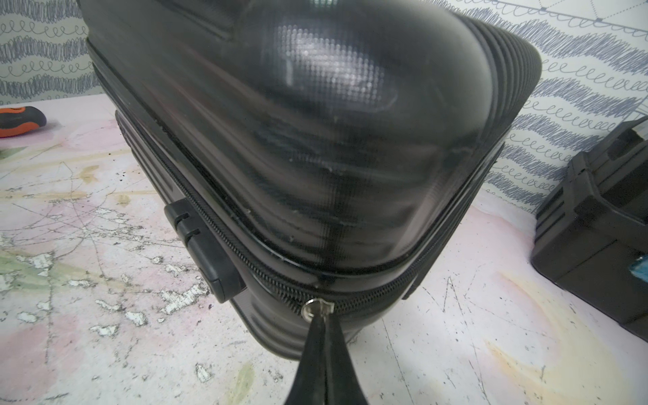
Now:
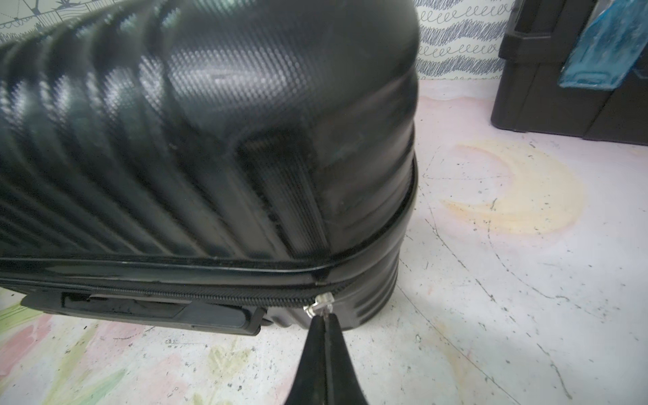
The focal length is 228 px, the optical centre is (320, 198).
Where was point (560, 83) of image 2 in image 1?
[632, 270]
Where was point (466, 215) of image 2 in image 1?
[515, 377]
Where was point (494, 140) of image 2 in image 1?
[534, 284]
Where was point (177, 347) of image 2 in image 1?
out of view
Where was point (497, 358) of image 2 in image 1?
out of view
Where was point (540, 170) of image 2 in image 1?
[585, 346]
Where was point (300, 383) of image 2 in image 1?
on the gripper
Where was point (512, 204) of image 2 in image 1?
[562, 381]
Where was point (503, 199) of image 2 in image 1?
[552, 370]
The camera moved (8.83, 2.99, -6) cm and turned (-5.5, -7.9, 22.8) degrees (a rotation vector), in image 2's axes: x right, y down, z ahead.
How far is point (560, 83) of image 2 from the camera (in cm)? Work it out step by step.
In image 1: (632, 270)
Lens distortion: small, but non-square pixels can throw off triangulation
Depth by eye: about 24.9 cm
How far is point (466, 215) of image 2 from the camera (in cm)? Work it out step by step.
In image 1: (515, 377)
Lens distortion: small, but non-square pixels can throw off triangulation
Depth by eye: about 24.9 cm
